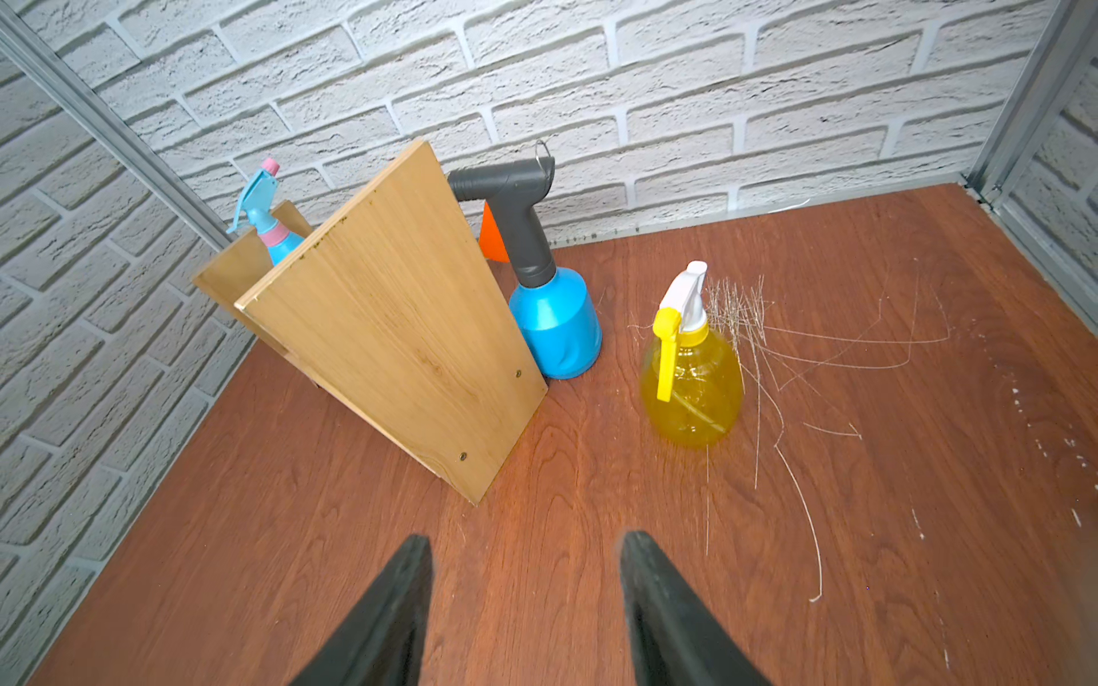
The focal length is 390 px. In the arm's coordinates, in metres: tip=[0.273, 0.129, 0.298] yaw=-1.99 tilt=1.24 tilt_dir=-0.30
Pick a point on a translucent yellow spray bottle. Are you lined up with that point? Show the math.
Translucent yellow spray bottle: pixel (692, 386)
Going straight down, the gripper lands at: (656, 670)
Error right in the image ≈ 0.075 m
Error up in the image ≈ 0.167 m
Image right, in the arm's axes = (cos(yaw), sin(yaw)) = (cos(-1.99), sin(-1.99)) = (-0.407, -0.913)
Image up, in the arm's axes = (-sin(yaw), cos(yaw)) = (0.913, -0.407)
Move = error right × image right + error up × image up = 0.075 × (-0.407, -0.913) + 0.167 × (0.913, -0.407) = (0.122, -0.136) m
Goal = tip + move = (0.273, 0.129) + (0.122, -0.136) = (0.395, -0.007) m
Distance to move = √(0.122² + (-0.136)²) = 0.183 m
Lined up (within 0.02 m)? 0.183 ≥ 0.02, so no
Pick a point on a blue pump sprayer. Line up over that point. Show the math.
Blue pump sprayer: pixel (555, 321)
Going straight down, the gripper lands at: (656, 670)
Error right in the image ≈ -0.037 m
Error up in the image ≈ 0.260 m
Image right, in the arm's axes = (cos(yaw), sin(yaw)) = (cos(-1.99), sin(-1.99)) = (-0.407, -0.913)
Image up, in the arm's axes = (-sin(yaw), cos(yaw)) = (0.913, -0.407)
Move = error right × image right + error up × image up = -0.037 × (-0.407, -0.913) + 0.260 × (0.913, -0.407) = (0.252, -0.072) m
Goal = tip + move = (0.273, 0.129) + (0.252, -0.072) = (0.525, 0.057) m
Distance to move = √(0.252² + (-0.072)²) = 0.262 m
Lined up already (within 0.02 m)? 0.262 ≥ 0.02, so no
